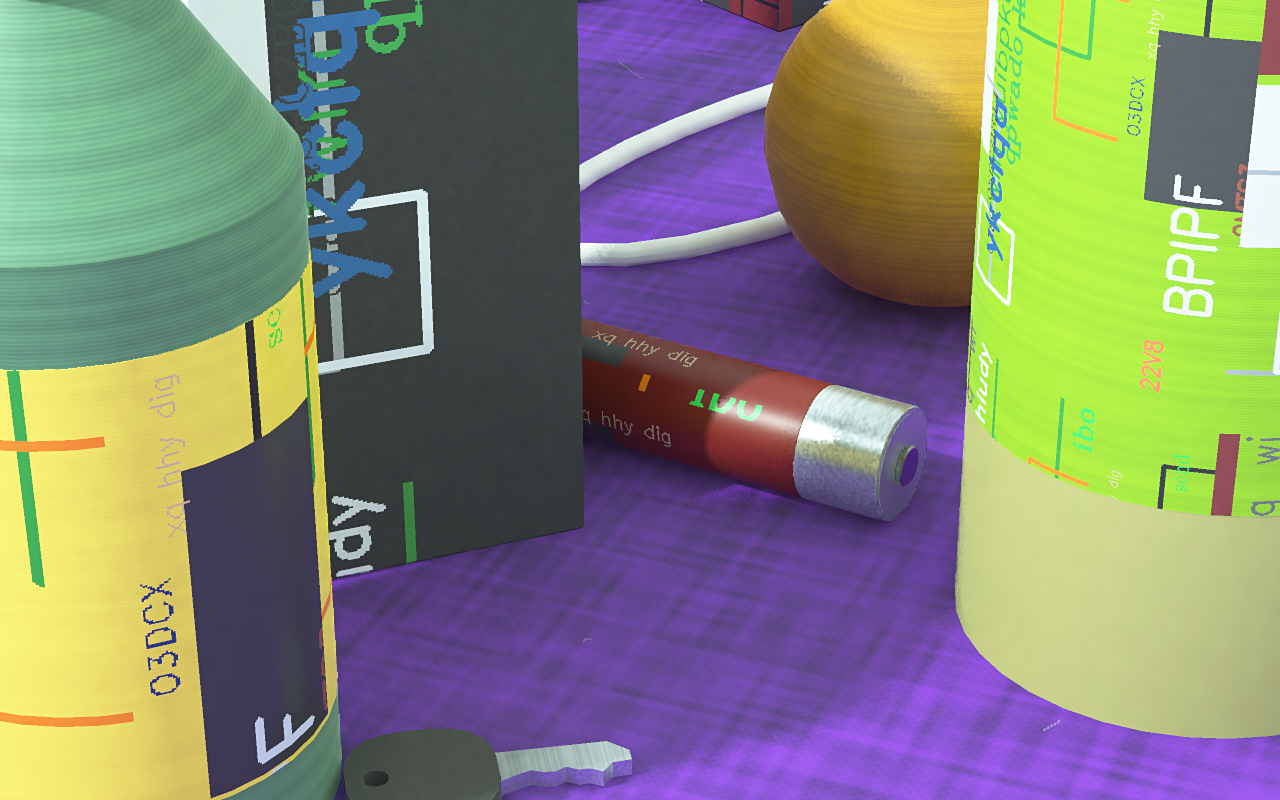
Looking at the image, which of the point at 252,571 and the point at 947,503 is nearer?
the point at 252,571

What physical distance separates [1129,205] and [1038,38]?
1.08 inches

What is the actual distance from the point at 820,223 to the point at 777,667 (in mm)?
123

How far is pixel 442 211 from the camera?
453mm

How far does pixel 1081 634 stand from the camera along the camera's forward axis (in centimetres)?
43.4

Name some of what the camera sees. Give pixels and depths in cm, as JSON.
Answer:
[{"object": "battery", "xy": [752, 422], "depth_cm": 49.2}]

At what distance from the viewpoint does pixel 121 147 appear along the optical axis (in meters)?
0.355

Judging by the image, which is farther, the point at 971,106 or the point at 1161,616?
the point at 971,106

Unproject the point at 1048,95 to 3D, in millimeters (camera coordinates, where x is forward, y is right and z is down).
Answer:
(403, 59, -44)

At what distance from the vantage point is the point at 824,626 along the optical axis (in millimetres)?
463

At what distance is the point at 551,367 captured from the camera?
0.473 metres

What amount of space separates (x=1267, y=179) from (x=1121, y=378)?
38 mm

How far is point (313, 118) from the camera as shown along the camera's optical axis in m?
0.437

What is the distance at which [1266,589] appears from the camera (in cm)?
42.2

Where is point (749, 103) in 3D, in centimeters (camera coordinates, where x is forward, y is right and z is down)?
(65.8, 2.6, -7.0)

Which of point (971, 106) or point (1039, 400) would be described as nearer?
point (1039, 400)

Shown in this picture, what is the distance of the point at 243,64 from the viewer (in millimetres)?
428
